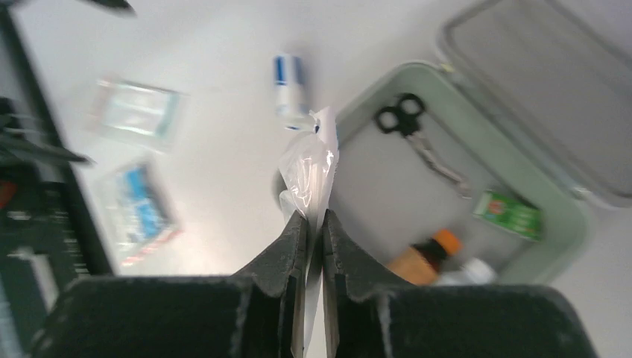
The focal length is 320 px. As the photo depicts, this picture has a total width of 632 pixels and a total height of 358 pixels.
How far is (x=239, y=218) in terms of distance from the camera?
41.4cm

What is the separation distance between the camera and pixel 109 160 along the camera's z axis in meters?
0.445

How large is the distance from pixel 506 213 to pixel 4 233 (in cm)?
65.2

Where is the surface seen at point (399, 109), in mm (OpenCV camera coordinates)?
(100, -87, 400)

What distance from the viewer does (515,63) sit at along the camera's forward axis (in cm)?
32.8

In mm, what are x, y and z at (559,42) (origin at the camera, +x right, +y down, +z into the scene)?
(271, -154, 357)

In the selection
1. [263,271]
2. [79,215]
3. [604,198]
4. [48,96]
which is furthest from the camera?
[48,96]

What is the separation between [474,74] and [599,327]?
310mm

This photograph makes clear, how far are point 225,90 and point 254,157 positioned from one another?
0.106 m

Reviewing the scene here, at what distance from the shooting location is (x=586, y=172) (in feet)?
0.956

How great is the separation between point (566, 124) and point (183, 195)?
1.457ft

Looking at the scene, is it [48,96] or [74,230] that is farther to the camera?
[48,96]

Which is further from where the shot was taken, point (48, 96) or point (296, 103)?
point (48, 96)

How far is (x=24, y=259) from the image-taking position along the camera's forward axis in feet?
1.422

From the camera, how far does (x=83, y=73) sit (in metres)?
0.472

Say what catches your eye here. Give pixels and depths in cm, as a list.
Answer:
- green box (508,212): 35.1 cm
- packet (309,164): 13.0 cm

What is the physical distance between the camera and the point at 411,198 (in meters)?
0.388

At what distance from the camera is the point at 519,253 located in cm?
36.4
